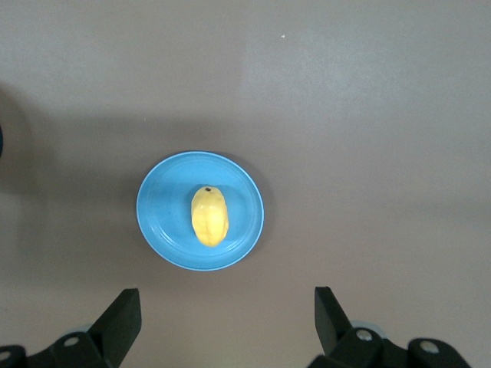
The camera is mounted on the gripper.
Q: Is the plate at (165, 222) less than 30in away from the gripper tips or not? Yes or no?
A: Yes
Q: For alignment with the potato at (209, 217), would you move the gripper left or right?
A: Left
Q: The potato at (209, 217): still ahead of the fingertips after they advance 4.2in in the direction they face? Yes or no?
A: Yes
